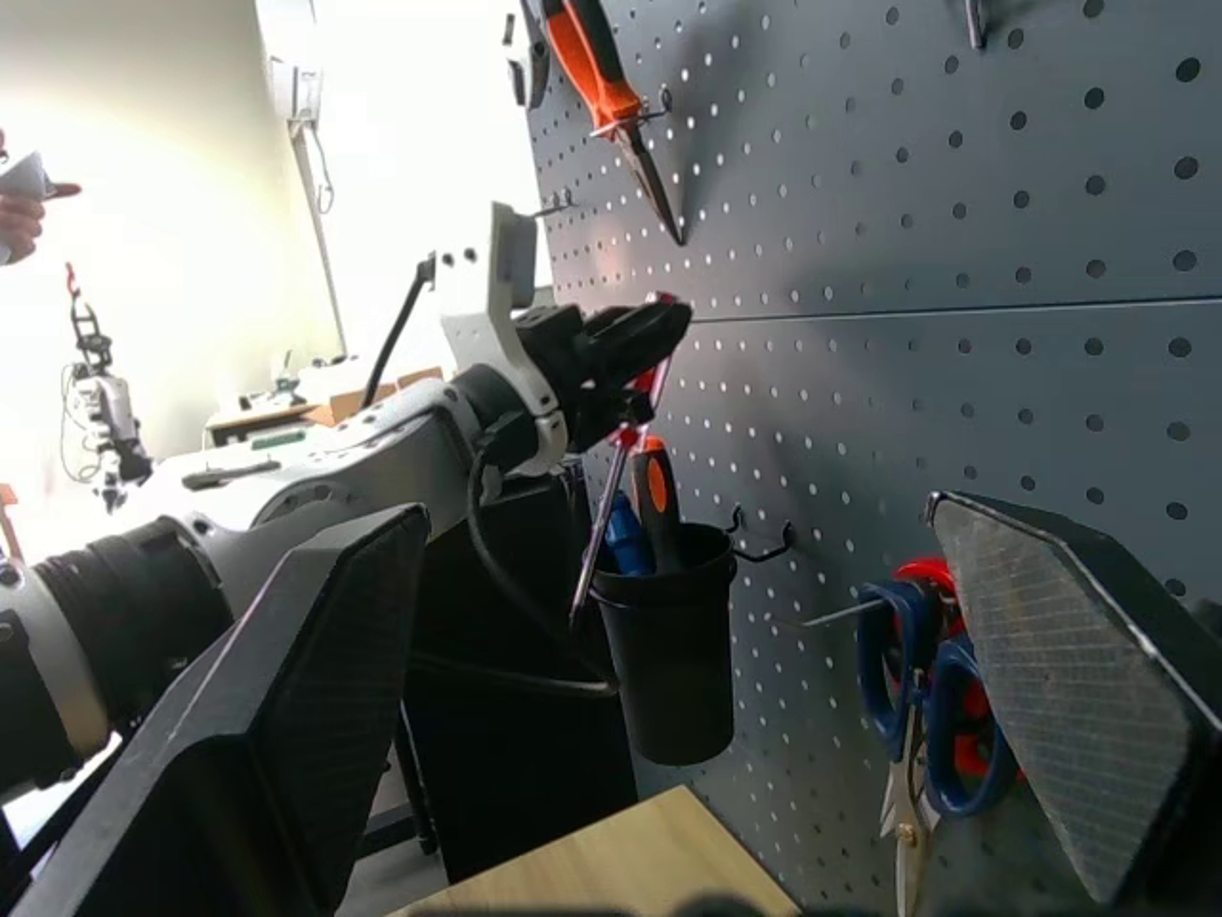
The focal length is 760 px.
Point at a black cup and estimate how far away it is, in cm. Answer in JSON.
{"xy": [669, 621], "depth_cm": 37.5}
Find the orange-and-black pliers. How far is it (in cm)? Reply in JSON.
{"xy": [596, 62], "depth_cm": 38.6}
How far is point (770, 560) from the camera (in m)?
0.42
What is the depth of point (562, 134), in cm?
54.5
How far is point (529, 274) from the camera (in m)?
0.32
